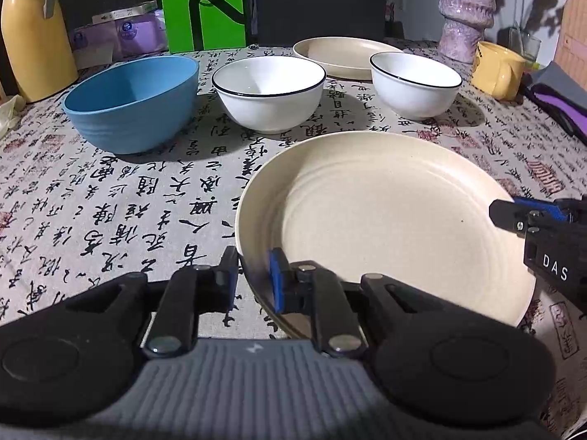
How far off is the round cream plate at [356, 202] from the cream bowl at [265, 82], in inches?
7.9 in

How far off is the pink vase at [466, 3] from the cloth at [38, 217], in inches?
30.8 in

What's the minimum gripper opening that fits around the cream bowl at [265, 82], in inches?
3.8 in

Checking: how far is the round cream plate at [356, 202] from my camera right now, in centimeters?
21.3 cm

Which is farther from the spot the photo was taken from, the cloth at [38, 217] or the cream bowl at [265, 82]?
The cream bowl

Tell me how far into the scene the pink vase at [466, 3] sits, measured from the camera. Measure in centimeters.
44.8 cm

